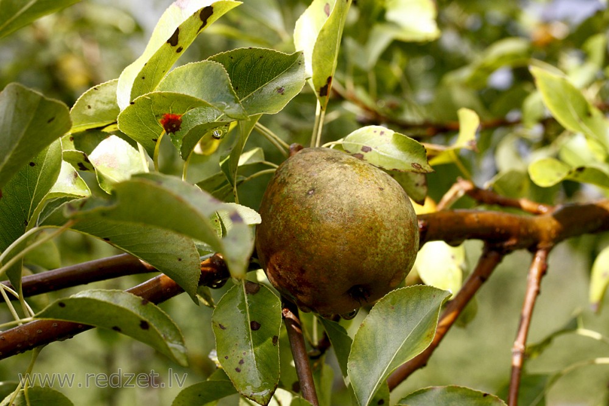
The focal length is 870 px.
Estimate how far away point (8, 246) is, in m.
0.376
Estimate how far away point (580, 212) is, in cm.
54.1
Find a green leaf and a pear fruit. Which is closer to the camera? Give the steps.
Green leaf: at (177, 216), depth ≈ 28.3 cm
Pear fruit: at (335, 232), depth ≈ 36.1 cm
Compare the depths: 28.3 < 36.1
Closer to the camera: green leaf
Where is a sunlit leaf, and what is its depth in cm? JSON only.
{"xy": [122, 318], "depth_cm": 32.0}
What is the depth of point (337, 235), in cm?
36.1
